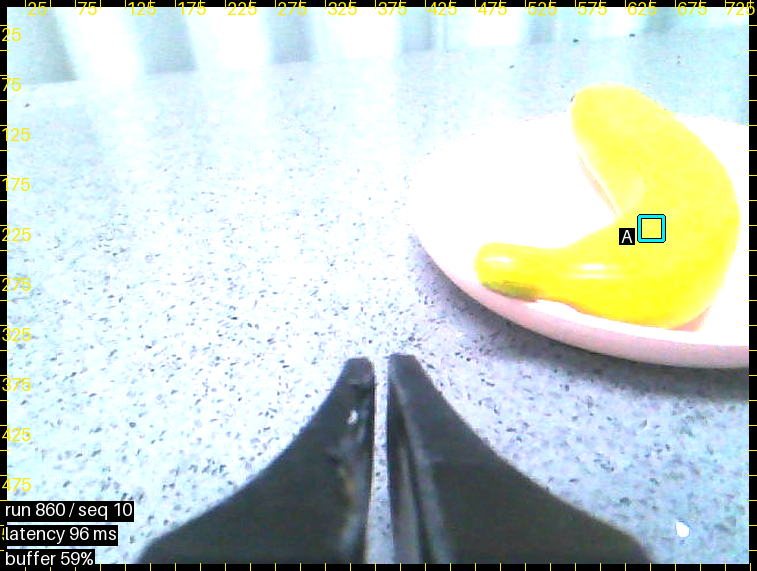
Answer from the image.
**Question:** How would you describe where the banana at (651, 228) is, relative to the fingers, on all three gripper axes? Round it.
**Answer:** 0.09 m right, 0.01 m up, 0.09 m forward

